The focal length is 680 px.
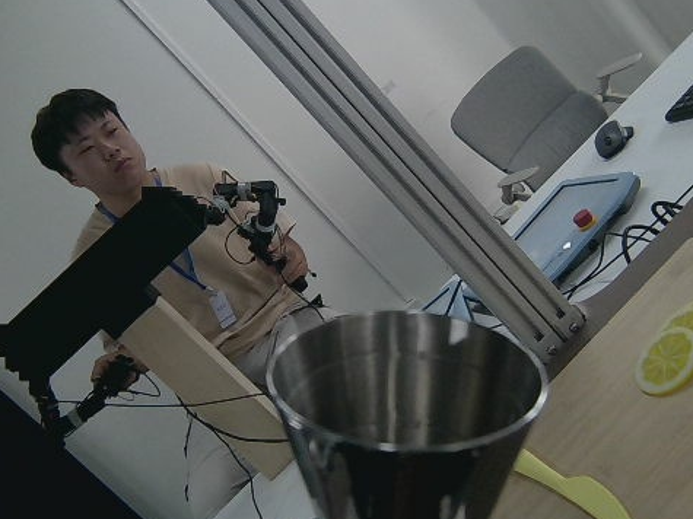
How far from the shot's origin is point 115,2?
7.878 feet

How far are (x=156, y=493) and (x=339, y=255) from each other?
3.676 ft

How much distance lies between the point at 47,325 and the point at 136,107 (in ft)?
4.690

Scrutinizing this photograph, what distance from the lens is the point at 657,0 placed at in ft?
8.052

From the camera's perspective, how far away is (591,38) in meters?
2.775

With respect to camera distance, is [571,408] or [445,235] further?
[445,235]

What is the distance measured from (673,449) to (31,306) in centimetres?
106.6

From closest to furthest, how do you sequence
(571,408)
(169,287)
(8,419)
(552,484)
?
(552,484), (571,408), (169,287), (8,419)

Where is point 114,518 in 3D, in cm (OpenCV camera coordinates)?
(-81.7, 91.2, 241.3)

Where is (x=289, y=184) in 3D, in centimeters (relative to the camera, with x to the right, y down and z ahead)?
(-21.9, -29.0, 260.9)

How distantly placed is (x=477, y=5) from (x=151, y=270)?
81.26 inches

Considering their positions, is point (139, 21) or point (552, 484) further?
point (139, 21)

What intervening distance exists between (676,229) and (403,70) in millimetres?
2114

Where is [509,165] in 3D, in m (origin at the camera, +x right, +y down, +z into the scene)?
(0.549, -0.317, 2.275)

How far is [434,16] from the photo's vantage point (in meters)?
2.715

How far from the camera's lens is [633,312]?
2.047 ft

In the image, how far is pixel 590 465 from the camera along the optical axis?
0.514 meters

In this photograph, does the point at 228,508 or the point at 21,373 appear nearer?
the point at 21,373

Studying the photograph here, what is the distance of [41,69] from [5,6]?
0.239 meters

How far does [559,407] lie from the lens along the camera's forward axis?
596 millimetres

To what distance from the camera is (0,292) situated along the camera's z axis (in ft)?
7.810

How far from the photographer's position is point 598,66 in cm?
287.7

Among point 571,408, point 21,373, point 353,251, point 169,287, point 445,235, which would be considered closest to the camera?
point 571,408
